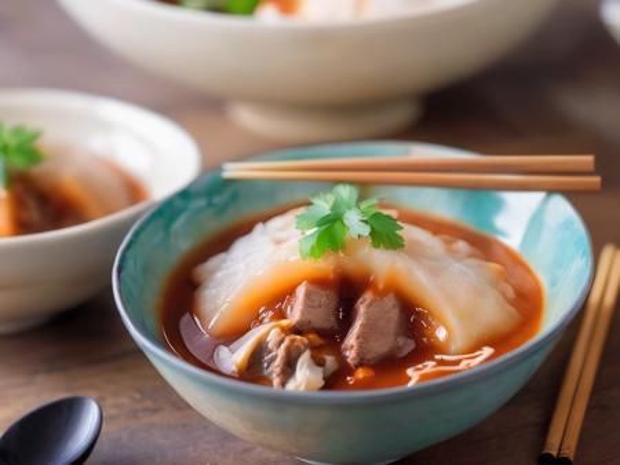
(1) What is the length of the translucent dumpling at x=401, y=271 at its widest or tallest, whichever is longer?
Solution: Best guess, 4.2 in.
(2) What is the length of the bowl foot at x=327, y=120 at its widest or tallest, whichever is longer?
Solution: Best guess, 3.5 in.
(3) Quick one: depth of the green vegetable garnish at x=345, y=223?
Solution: Looks like 19.0 in.
